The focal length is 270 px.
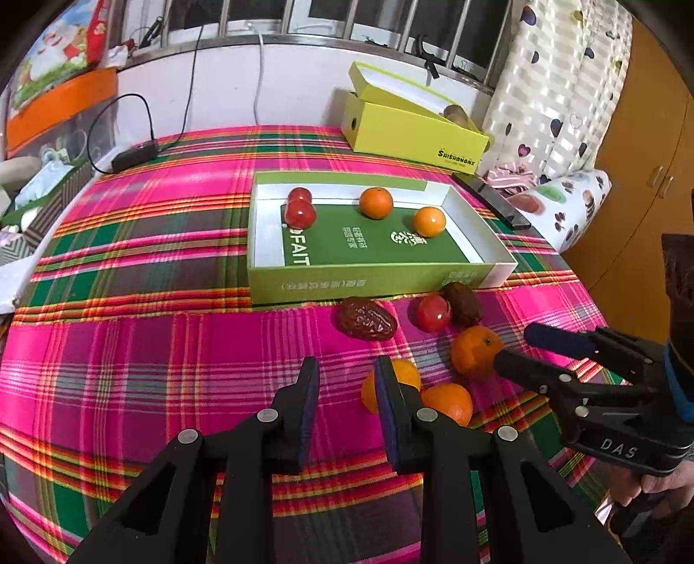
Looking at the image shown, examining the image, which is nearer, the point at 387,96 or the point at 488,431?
the point at 488,431

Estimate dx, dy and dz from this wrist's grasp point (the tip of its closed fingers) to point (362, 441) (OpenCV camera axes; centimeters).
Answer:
(1.0, 5.1, 0.9)

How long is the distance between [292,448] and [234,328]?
122 millimetres

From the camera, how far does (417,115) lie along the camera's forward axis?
378mm

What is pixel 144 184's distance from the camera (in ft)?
0.895

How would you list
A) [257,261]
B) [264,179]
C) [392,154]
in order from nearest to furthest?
[257,261]
[264,179]
[392,154]

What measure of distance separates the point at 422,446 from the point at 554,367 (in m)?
0.102

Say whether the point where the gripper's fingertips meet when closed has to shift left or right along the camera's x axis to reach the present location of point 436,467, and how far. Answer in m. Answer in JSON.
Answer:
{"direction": "right", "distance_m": 0.023}

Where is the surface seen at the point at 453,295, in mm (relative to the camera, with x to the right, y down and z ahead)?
(87, 0, 207)

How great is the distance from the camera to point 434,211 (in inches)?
10.29

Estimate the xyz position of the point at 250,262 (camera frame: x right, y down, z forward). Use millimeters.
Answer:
(-61, -21, 162)

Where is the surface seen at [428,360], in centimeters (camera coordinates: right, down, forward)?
(5.9, 4.7, 18.3)

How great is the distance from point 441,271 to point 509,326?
9.5 centimetres

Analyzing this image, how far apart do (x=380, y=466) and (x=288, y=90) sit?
675 millimetres

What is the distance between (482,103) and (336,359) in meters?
0.820

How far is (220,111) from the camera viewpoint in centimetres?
46.1

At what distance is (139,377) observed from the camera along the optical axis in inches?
5.15

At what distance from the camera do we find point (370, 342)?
185 mm

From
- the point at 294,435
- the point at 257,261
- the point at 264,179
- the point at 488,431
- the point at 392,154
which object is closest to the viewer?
the point at 294,435

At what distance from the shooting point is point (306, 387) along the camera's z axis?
0.095 metres

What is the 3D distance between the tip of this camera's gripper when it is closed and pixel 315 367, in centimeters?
2.4

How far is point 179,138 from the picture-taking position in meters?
0.397

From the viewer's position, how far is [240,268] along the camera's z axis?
206 millimetres

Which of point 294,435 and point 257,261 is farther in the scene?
point 257,261

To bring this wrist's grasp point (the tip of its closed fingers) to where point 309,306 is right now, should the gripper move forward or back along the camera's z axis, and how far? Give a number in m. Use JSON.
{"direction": "forward", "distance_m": 0.063}

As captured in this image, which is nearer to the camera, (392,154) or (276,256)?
(276,256)

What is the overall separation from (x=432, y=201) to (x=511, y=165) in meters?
0.589
